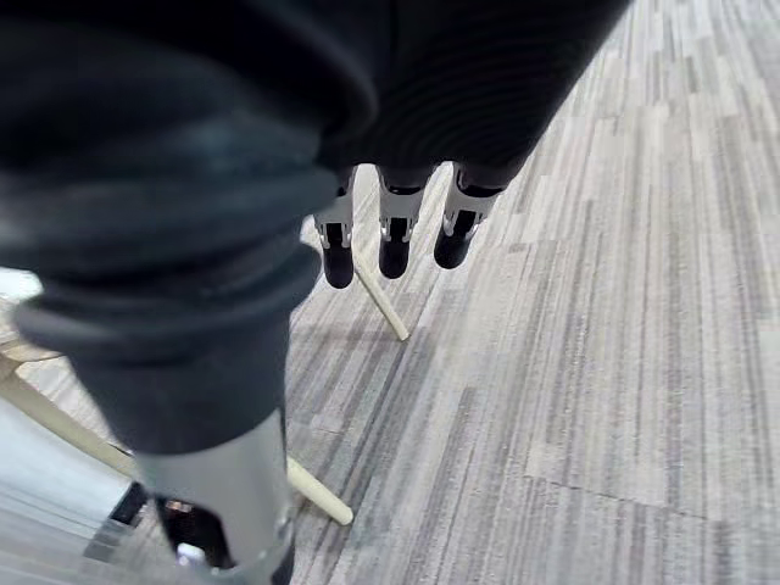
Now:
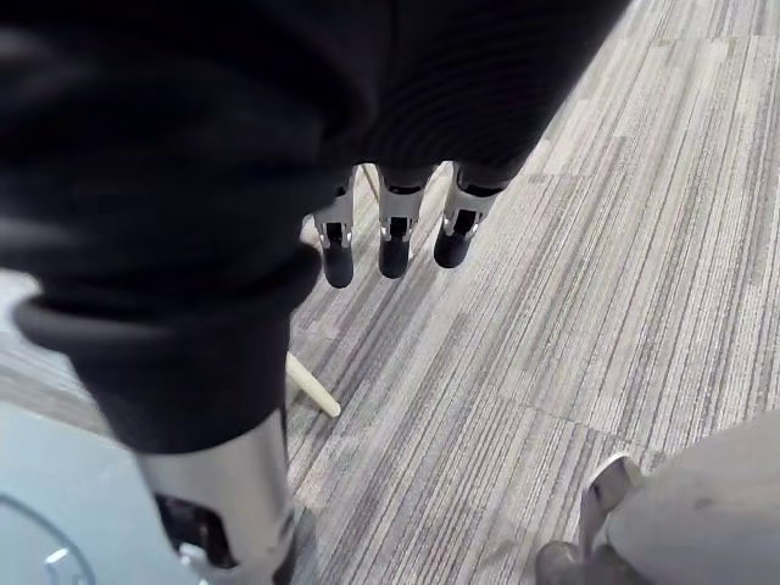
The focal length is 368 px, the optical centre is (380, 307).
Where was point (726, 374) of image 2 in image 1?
[768, 419]
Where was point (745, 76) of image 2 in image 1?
[692, 130]
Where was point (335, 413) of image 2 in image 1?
[347, 520]
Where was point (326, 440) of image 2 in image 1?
[339, 555]
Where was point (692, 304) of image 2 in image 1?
[707, 348]
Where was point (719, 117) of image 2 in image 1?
[678, 169]
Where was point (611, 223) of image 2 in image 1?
[600, 278]
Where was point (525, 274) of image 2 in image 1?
[527, 339]
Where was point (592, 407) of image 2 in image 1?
[633, 477]
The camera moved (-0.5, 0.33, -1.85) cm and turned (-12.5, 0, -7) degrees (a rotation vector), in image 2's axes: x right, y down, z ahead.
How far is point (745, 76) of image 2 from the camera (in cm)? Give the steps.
Same point in image 1: (692, 130)
Lens distortion: too large to triangulate
Depth by eye ~ 67.6 cm
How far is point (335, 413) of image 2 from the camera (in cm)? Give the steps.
Same point in image 1: (347, 520)
Lens distortion: small
Without the rotation = (347, 520) rotated by (12.5, 0, 7) degrees = (331, 419)
Disparity in y = 419 - 413 = 6 px, too small to triangulate
Depth by eye ~ 60.6 cm
